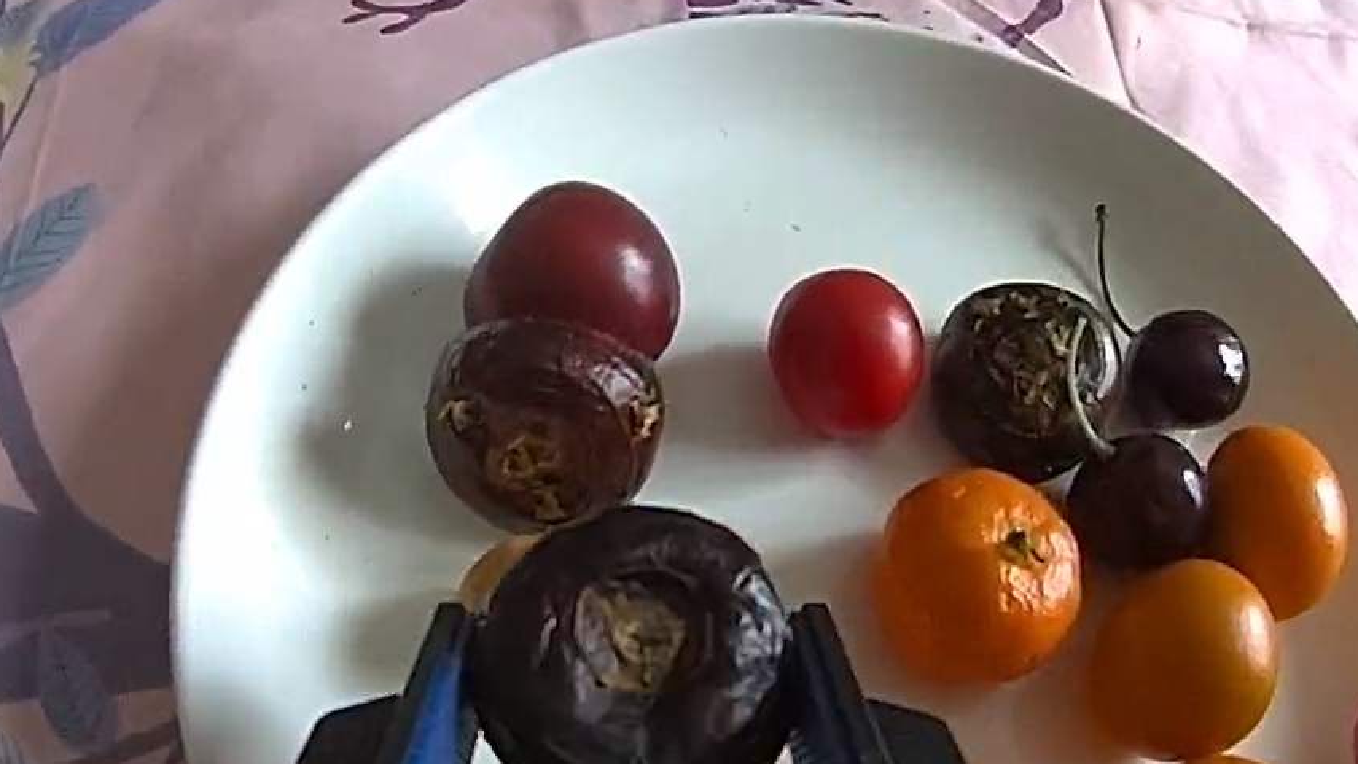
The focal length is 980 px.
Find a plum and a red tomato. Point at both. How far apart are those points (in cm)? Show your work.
Plum: pixel (575, 268), depth ≈ 17.2 cm
Red tomato: pixel (844, 350), depth ≈ 17.7 cm
Offset in the image plane ≈ 5.1 cm
Depth offset = 17.7 − 17.2 = 0.5 cm
Distance = √(offset in the image plane² + depth offset²) = √(5.1² + 0.5²) = 5.1 cm
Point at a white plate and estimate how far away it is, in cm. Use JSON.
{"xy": [721, 134], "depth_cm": 22.2}
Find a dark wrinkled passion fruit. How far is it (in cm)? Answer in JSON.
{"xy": [628, 667], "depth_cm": 10.8}
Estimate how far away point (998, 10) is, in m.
0.273
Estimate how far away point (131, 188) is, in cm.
22.6
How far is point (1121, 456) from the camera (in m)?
0.168
